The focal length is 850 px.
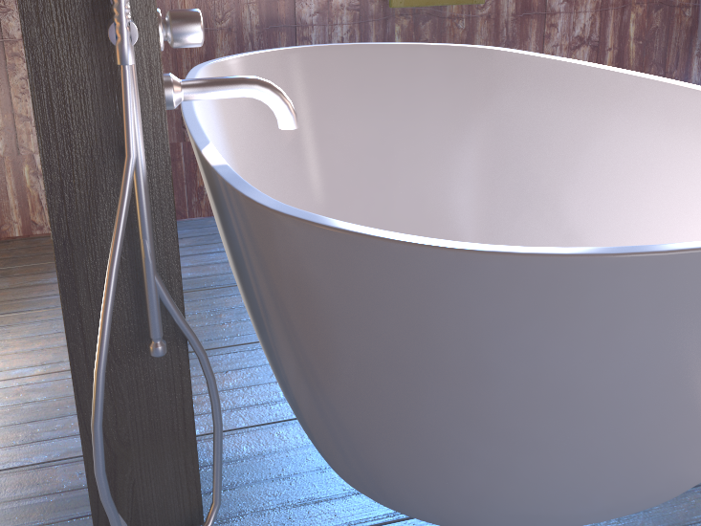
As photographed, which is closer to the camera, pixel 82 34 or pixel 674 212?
pixel 82 34

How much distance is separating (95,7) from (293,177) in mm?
1496

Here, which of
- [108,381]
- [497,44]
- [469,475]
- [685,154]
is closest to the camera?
[469,475]

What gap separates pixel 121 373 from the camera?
4.61 feet

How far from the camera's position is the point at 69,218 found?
129 centimetres

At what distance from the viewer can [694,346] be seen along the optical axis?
1.11 m

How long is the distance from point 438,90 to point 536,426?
1728mm

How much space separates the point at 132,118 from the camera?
3.88 ft

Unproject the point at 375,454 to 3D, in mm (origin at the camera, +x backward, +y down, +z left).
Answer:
(-1366, 305, -40)

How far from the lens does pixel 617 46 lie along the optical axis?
3.42 m

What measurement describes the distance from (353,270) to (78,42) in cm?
52

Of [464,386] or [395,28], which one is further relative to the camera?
[395,28]

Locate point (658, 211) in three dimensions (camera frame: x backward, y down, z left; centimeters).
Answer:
(-202, -12, -73)

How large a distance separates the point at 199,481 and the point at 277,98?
688 millimetres

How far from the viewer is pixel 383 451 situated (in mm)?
1343

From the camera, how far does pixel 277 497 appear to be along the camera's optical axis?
1.62 m

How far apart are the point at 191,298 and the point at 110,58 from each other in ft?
4.37

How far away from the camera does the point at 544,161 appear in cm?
242

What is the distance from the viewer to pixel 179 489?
4.97 feet

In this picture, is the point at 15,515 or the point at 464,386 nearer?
the point at 464,386

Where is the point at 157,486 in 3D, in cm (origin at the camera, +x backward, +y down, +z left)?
(-150, 39, 34)

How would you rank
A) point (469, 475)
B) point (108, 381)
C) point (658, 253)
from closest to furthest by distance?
1. point (658, 253)
2. point (469, 475)
3. point (108, 381)

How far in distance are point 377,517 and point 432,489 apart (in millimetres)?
247
